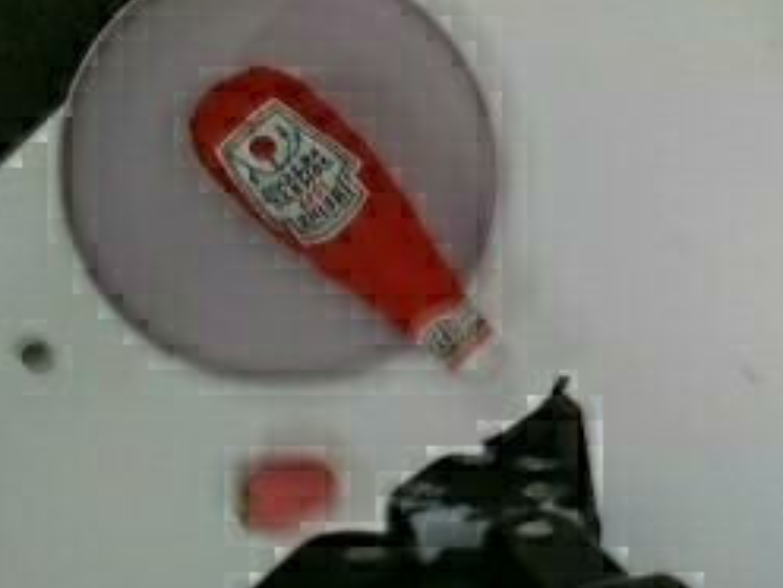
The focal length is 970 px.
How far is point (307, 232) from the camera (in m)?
0.520
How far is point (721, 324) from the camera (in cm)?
58.1
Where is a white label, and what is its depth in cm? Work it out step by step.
Position in the image: (326, 213)
Edges: (249, 124), (347, 223)
Apparent size = √((347 - 249)² + (223 - 124)²) = 139 px
Actual size ≈ 7.3 cm
Depth = focal length · actual size / apparent size = 970 · 7.3 / 139 = 50.9 cm
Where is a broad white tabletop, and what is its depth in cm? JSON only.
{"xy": [730, 191], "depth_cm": 58.2}
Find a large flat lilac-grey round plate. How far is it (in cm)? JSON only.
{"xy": [137, 254], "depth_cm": 55.1}
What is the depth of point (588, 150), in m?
0.577
